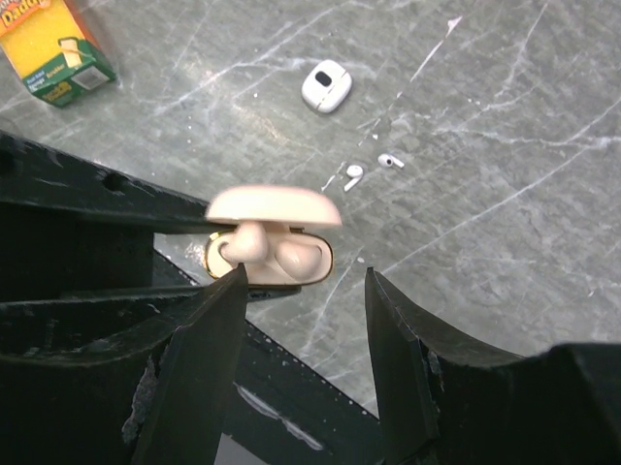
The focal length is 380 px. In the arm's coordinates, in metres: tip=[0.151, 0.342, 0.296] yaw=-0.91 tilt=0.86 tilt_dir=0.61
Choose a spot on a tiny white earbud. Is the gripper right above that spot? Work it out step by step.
Tiny white earbud: at (248, 246)
Going straight down, the gripper lands at: (303, 276)
Offset right in the image: about -0.020 m
Offset up in the image: about 0.012 m
Image right, in the arm's axes = (cos(yaw), sin(yaw)) = (cos(-0.91), sin(-0.91)) = (0.614, -0.790)
Image up, in the arm's axes = (-sin(yaw), cos(yaw)) = (0.790, 0.614)
Move = offset right * image right + offset up * image up = -0.020 * (0.614, -0.790) + 0.012 * (0.790, 0.614) = (-0.003, 0.023) m
New position = tip + move = (0.151, 0.342) + (-0.003, 0.023) = (0.148, 0.365) m
Length of the move = sqrt((-0.003)^2 + 0.023^2) = 0.023 m
Lined up (within 0.02 m)? 0.023 >= 0.02, so no
